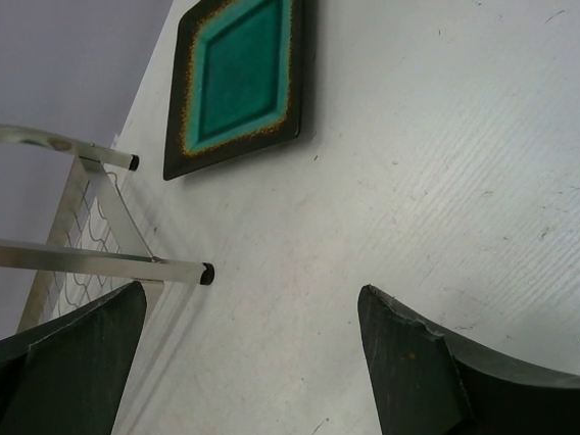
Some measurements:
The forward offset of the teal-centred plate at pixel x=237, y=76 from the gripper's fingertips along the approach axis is 0.312 meters.
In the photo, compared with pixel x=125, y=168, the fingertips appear lower.
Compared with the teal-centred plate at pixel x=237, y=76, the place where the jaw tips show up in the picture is lower.
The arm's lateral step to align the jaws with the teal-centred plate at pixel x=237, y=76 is 0.027 meters to the left.
